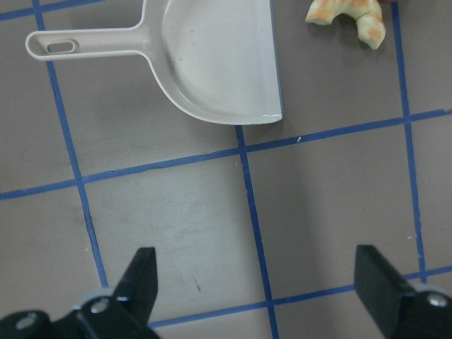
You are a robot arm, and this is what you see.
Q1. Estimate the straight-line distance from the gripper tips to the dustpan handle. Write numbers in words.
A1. Thirty-four centimetres

